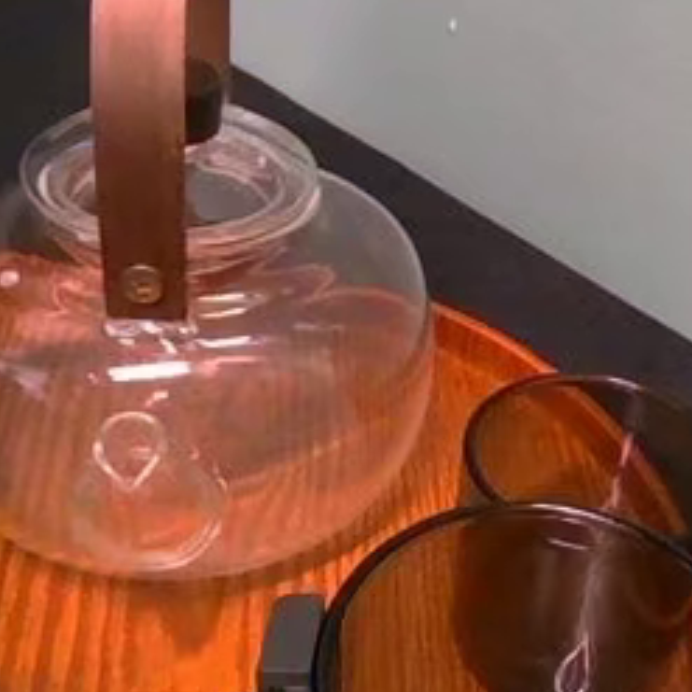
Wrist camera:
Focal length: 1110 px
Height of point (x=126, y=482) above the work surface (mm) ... 49
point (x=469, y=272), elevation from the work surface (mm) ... 0
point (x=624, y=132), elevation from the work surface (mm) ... 62
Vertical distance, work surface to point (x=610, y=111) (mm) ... 68
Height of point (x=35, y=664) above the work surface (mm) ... 0
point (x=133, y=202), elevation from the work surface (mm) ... 115
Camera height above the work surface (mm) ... 223
